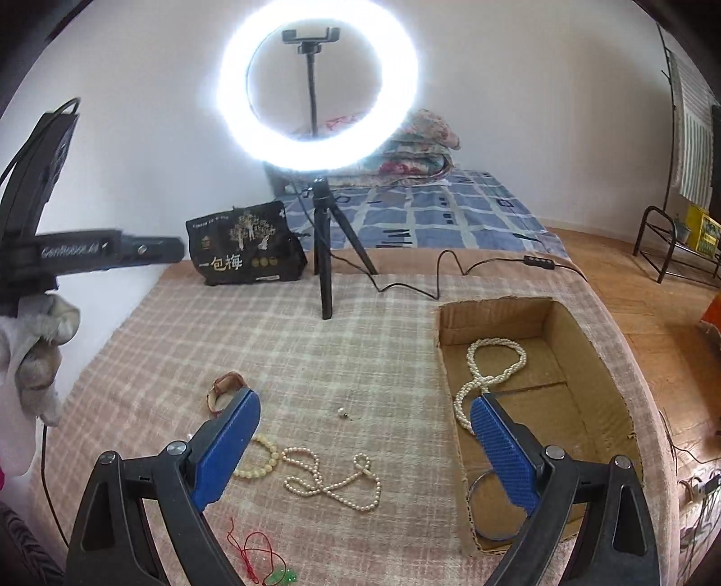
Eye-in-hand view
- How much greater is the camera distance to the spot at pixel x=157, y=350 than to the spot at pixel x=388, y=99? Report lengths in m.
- 0.129 metres.
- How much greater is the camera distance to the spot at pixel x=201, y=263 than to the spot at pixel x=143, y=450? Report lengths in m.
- 0.258 metres.
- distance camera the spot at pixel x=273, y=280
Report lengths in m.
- 0.496 metres.
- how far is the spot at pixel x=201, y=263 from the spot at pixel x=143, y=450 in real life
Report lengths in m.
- 0.381 metres.
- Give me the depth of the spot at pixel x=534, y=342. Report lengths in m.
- 0.310 metres.
